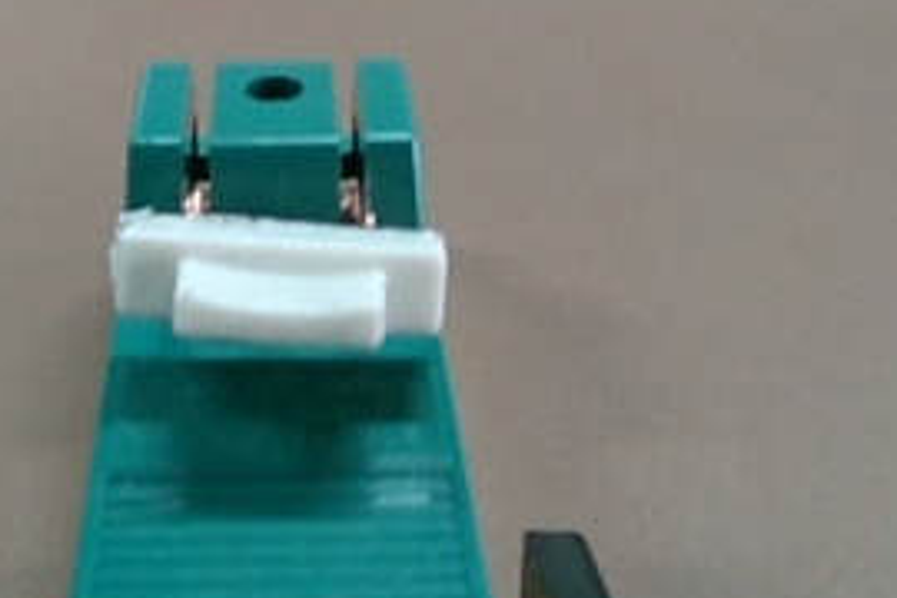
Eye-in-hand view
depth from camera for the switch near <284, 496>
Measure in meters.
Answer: approx. 0.143 meters
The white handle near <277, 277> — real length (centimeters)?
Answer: approx. 3.9 centimeters
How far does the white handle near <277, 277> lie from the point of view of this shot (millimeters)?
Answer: approx. 146 millimeters
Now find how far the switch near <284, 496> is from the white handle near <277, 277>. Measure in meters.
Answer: approx. 0.024 meters
